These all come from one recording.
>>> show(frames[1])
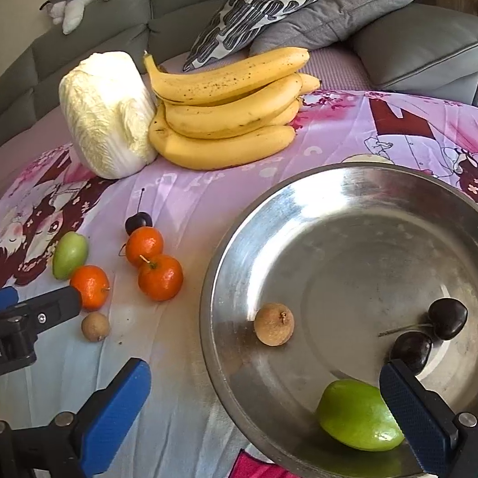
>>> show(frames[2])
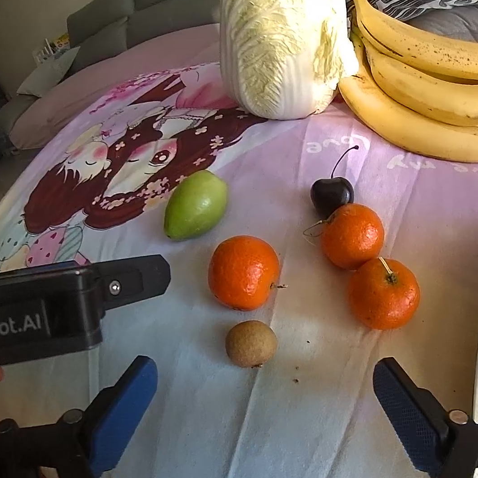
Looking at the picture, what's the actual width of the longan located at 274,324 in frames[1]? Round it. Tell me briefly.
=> About 1 inch, judging by the image.
